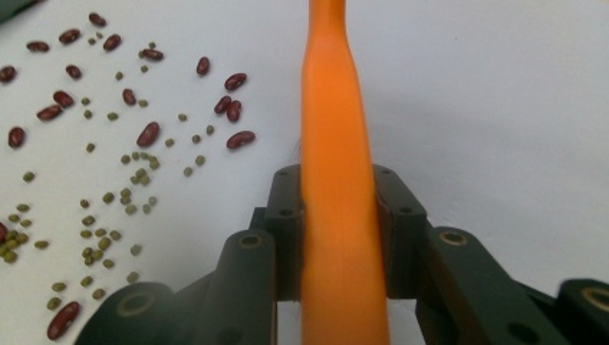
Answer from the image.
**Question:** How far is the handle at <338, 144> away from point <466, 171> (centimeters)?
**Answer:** Approx. 11.8 centimeters.

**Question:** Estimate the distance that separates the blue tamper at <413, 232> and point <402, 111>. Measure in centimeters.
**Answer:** I can't spot any blue tamper.

